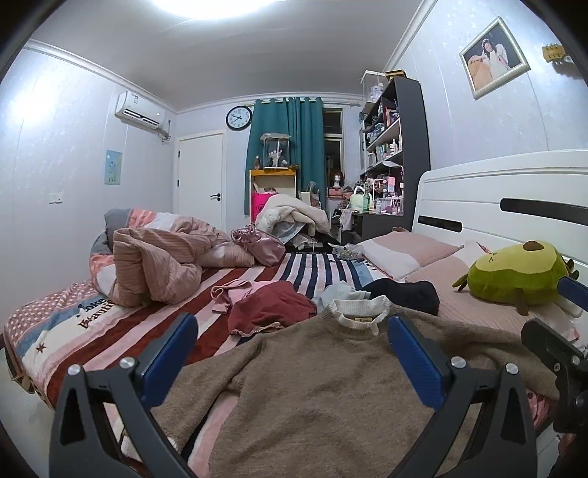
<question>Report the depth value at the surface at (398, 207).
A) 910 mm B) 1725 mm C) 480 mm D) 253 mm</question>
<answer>B) 1725 mm</answer>
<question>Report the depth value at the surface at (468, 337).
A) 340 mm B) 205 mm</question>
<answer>A) 340 mm</answer>
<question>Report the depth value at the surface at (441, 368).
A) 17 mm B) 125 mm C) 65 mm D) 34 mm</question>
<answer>C) 65 mm</answer>
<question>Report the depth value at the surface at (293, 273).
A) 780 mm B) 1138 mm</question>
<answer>B) 1138 mm</answer>
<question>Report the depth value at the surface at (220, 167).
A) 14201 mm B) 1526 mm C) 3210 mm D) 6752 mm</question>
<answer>C) 3210 mm</answer>
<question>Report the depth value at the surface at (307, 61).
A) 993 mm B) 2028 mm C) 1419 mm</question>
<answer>B) 2028 mm</answer>
